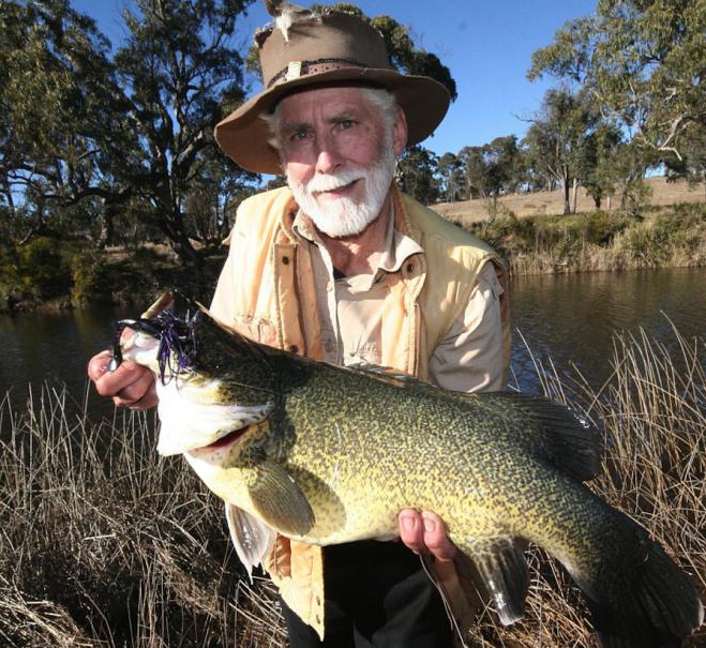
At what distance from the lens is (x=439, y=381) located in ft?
8.91

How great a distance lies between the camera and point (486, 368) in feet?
8.55

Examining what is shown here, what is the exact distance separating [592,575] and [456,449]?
2.31 feet

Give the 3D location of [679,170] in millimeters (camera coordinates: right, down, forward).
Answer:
(32757, -15357, 53579)

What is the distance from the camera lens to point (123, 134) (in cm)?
2320

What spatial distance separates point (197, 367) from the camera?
6.55 ft

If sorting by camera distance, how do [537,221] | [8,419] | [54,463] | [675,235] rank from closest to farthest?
[54,463] < [8,419] < [675,235] < [537,221]

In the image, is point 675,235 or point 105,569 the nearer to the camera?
point 105,569

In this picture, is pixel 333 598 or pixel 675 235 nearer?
pixel 333 598

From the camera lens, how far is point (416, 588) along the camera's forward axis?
2454 mm

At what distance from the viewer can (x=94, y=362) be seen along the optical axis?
6.86 ft

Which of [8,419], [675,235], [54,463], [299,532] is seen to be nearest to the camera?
[299,532]

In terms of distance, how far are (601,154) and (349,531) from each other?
4050cm

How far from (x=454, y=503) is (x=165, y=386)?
118 cm

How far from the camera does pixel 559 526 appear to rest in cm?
199

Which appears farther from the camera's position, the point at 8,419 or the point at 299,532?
the point at 8,419

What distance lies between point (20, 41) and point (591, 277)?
2595 centimetres

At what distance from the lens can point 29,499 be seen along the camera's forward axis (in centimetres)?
484

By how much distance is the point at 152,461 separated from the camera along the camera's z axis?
5.43 metres

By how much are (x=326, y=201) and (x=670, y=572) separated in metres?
2.16

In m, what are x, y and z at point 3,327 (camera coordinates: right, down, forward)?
(-14.65, 0.13, 22.59)

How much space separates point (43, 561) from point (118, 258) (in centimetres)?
3077

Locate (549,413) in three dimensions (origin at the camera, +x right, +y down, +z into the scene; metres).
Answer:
(0.82, 0.38, 2.25)
